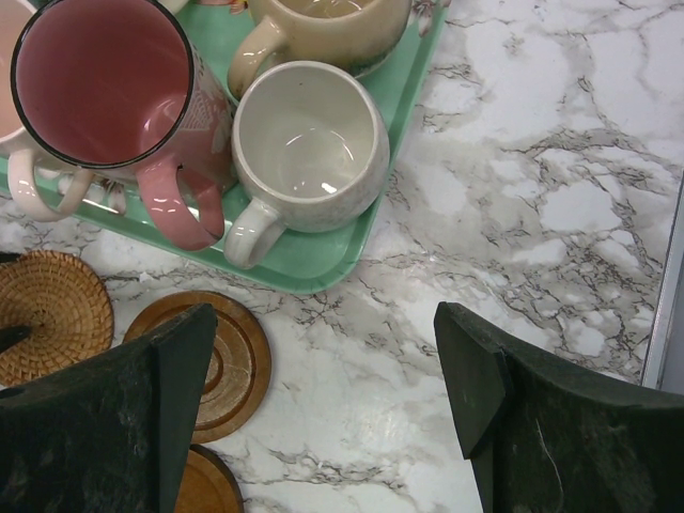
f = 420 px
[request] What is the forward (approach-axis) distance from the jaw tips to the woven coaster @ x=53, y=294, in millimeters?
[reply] ~99 millimeters
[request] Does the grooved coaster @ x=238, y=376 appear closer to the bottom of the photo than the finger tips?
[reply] Yes
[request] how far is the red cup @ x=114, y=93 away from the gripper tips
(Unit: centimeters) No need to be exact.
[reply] ~20 centimeters
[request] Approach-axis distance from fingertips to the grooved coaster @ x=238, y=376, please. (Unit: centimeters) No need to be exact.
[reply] ~5 centimeters
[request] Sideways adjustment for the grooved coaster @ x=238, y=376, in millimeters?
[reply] 68 millimeters to the left
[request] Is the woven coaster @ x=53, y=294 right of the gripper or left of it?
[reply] Left
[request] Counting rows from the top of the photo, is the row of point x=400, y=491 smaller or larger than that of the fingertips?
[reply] Larger
